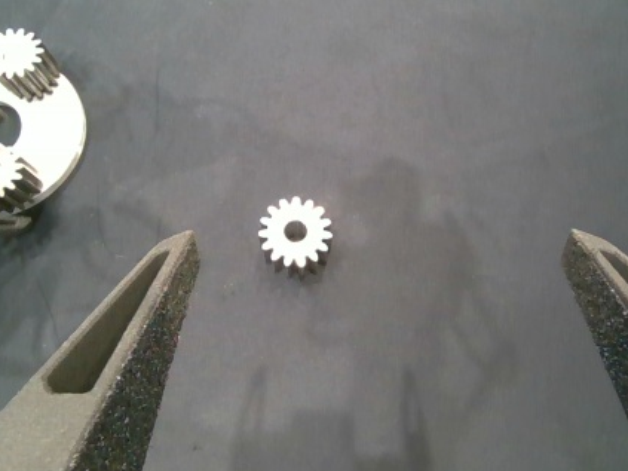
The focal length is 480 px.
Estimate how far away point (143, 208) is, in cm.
35.9
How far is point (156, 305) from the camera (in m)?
0.10
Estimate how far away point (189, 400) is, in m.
0.32
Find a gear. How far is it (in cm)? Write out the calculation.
Pixel: (294, 235)
Endpoints: (263, 228), (330, 243)
Size in the image = √((330 − 263)² + (243 − 228)²) = 69 px
True size ≈ 4.6 cm
Depth = focal length × true size ÷ size in the image = 480 × 4.6 ÷ 69 = 32.0 cm
